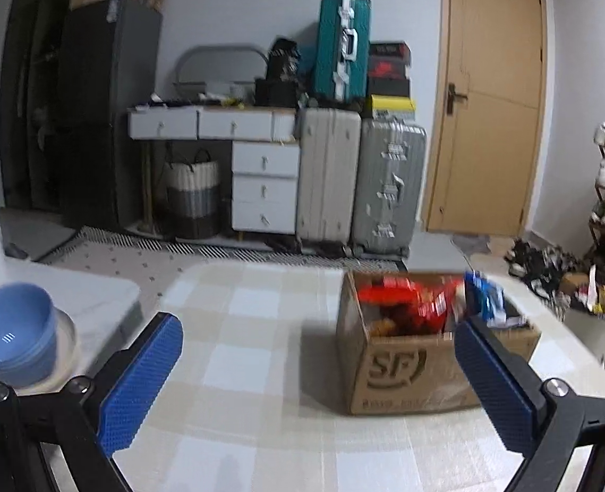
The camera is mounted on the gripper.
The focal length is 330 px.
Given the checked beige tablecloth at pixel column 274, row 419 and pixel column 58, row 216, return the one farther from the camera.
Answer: Looking at the checked beige tablecloth at pixel column 274, row 419 and pixel column 58, row 216, the one further back is pixel column 58, row 216.
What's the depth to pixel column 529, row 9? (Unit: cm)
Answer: The distance between the lens and pixel column 529, row 9 is 194.2 centimetres.
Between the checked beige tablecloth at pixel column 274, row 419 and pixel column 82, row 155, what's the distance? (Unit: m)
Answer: distance from the checked beige tablecloth at pixel column 274, row 419 to pixel column 82, row 155 is roughly 2.257 metres
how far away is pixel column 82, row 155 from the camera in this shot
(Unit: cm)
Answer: From where the picture was taken, pixel column 82, row 155 is about 181.8 centimetres away.
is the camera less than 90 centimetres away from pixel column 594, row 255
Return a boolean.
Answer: False
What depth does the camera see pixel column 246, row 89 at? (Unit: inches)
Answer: From where the picture was taken, pixel column 246, row 89 is about 78.8 inches away.
